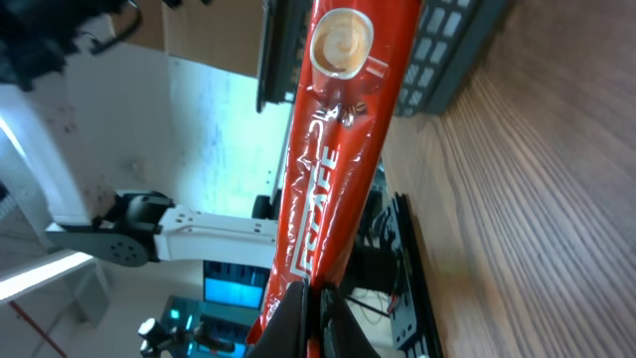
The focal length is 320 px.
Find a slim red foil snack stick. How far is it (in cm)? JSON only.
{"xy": [361, 34], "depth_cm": 8.4}
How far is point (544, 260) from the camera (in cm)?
25.9
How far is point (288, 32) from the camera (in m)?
0.393
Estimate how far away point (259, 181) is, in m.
3.026
